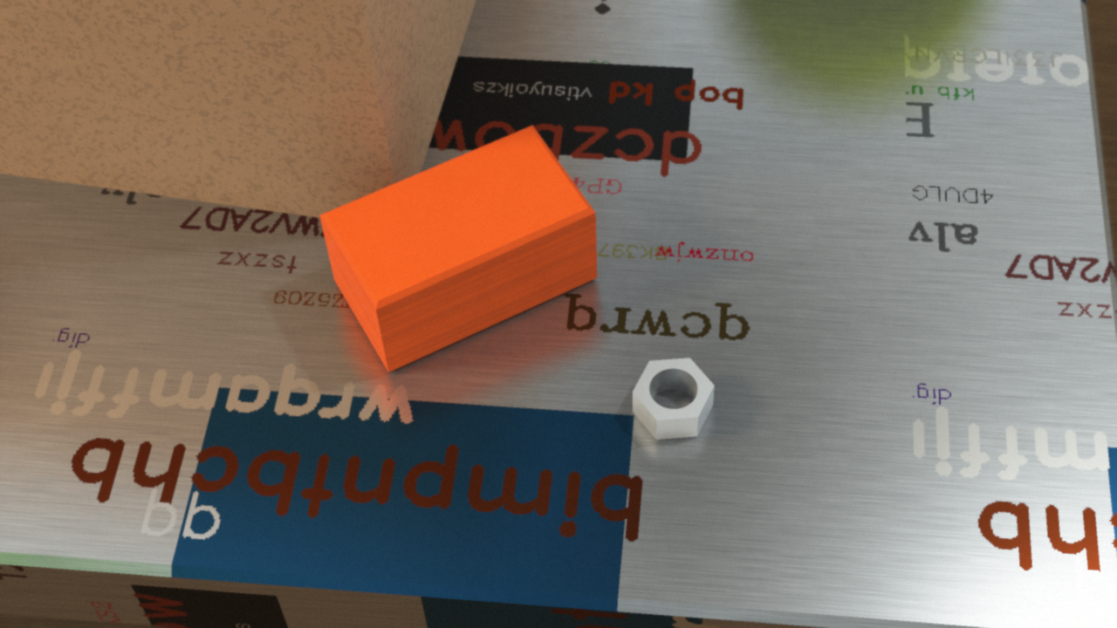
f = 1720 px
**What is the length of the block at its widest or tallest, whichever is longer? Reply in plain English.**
The span of the block along its longest direction is 0.061 metres.

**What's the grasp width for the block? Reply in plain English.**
The block is approximately 0.039 metres in width.

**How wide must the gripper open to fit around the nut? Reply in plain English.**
A grasp on the nut requires a jaw opening of about 0.018 metres.

